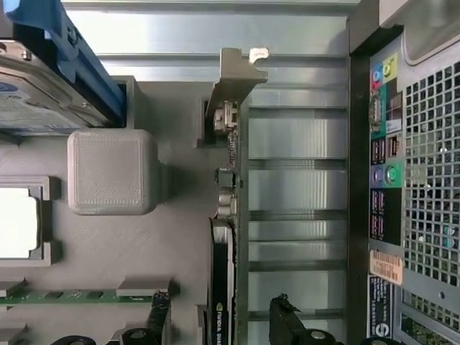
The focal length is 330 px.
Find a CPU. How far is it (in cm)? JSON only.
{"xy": [8, 220], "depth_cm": 23.1}
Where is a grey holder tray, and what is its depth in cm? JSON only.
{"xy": [178, 251], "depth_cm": 25.3}
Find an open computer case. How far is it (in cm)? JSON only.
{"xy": [435, 167], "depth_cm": 17.7}
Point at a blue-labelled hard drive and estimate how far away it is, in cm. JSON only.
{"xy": [5, 91], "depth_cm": 13.8}
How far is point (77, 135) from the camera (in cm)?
10.9
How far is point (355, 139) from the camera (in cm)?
24.2
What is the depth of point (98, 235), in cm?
25.0
